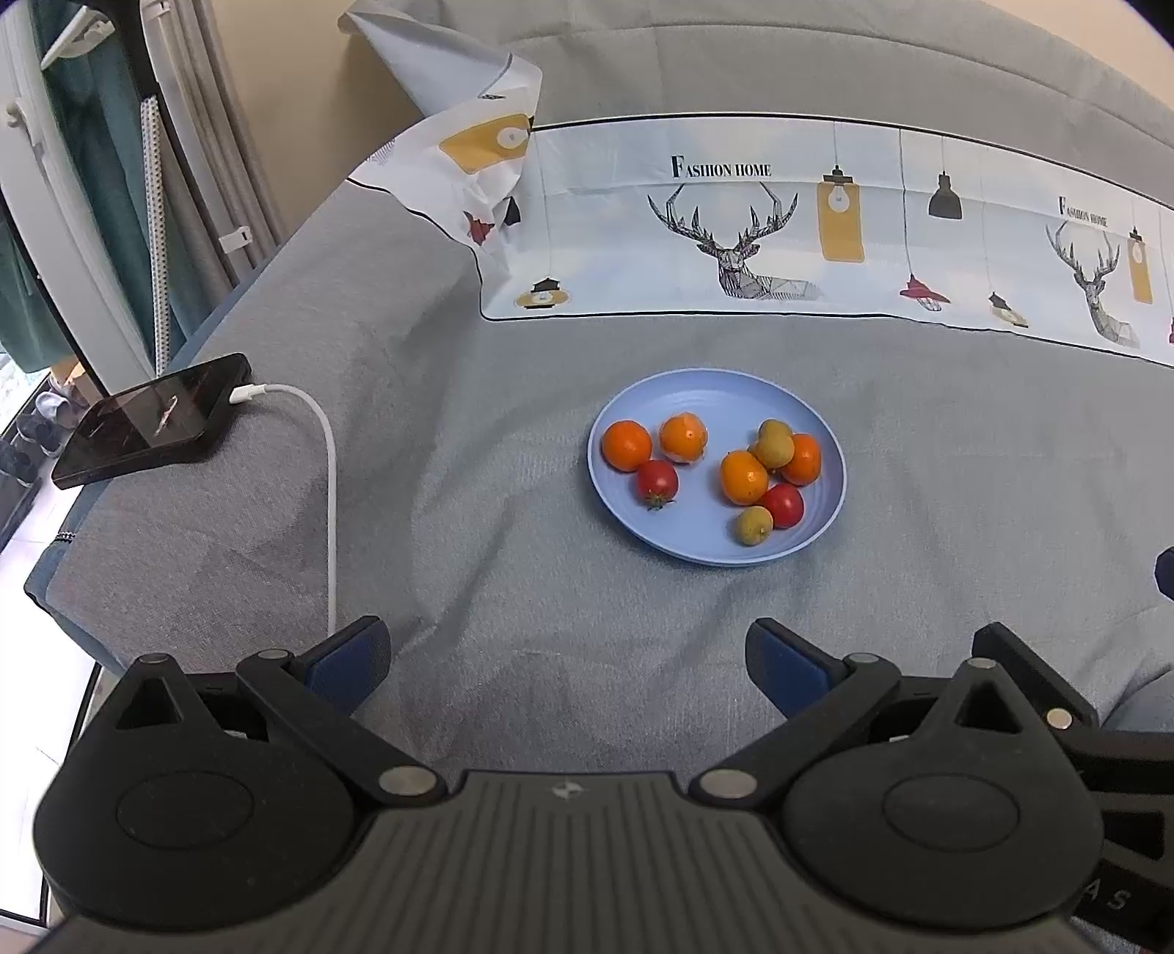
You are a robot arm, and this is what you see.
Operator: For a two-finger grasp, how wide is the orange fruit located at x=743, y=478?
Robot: 38mm
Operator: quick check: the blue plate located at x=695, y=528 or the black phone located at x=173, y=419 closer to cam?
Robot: the black phone
